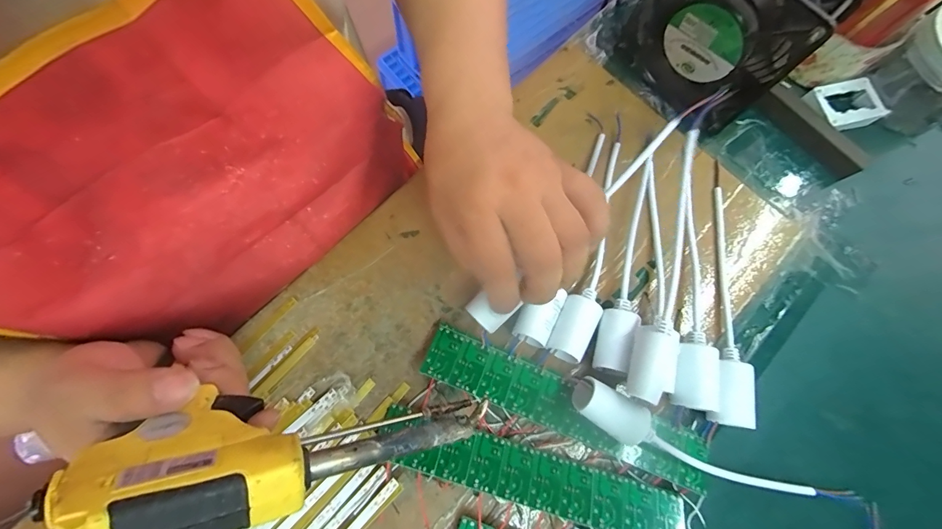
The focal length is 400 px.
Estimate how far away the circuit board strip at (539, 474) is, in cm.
26.7
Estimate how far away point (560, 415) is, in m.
0.272
